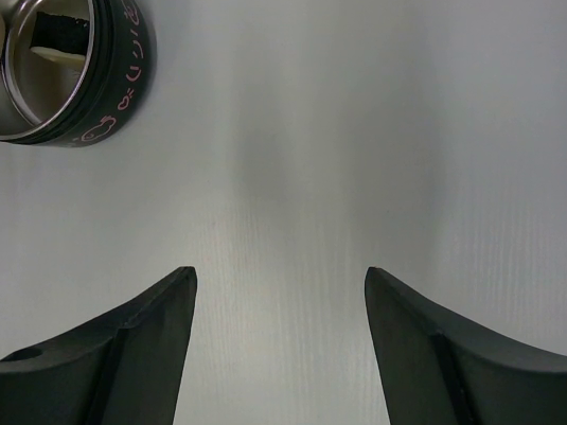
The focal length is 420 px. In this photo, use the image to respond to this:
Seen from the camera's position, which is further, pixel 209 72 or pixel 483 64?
pixel 209 72

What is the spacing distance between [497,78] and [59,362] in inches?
9.68

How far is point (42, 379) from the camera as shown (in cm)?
5.6

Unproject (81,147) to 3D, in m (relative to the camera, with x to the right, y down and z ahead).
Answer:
(-0.141, -0.045, 0.289)

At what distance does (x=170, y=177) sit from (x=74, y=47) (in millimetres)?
93

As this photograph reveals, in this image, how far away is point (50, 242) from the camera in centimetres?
30.0

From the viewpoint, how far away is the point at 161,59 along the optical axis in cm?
27.1

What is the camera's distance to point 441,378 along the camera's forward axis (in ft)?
0.259

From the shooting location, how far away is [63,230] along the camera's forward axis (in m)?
0.297

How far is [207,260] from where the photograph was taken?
0.901ft

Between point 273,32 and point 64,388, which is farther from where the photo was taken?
point 273,32

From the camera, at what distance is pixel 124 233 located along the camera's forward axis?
0.286 meters

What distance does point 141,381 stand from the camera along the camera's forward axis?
3.66 inches

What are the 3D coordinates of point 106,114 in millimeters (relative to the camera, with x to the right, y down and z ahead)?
(-106, -58, 249)

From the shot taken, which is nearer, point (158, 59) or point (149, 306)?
point (149, 306)

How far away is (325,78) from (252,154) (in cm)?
6.3

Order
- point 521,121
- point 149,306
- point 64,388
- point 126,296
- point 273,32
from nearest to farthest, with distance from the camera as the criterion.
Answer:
point 64,388 → point 149,306 → point 521,121 → point 273,32 → point 126,296

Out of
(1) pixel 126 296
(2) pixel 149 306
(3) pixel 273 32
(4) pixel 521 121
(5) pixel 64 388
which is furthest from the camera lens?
(1) pixel 126 296

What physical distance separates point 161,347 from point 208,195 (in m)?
0.171

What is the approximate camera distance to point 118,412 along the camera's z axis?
0.261 feet

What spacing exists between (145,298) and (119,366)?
31 mm

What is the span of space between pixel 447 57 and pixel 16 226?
12.39 inches

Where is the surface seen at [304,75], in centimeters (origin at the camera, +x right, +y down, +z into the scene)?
(1.3, -8.2, 25.2)
